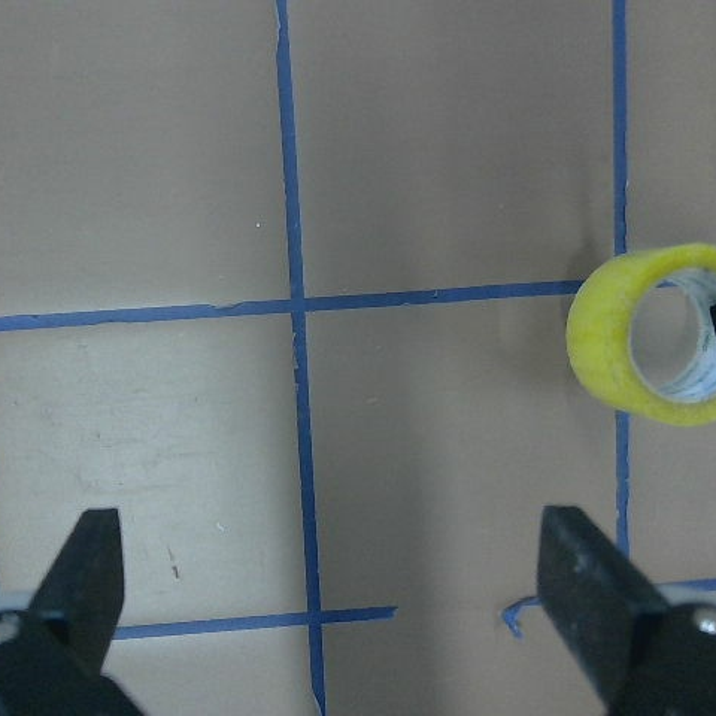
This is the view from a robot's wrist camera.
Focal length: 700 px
### Would the tape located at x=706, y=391 remain out ahead of the end effector after it moves 9.4 in forward?
Yes.

### what sideways move puts the gripper in line with the tape (inches)?
right 10.3

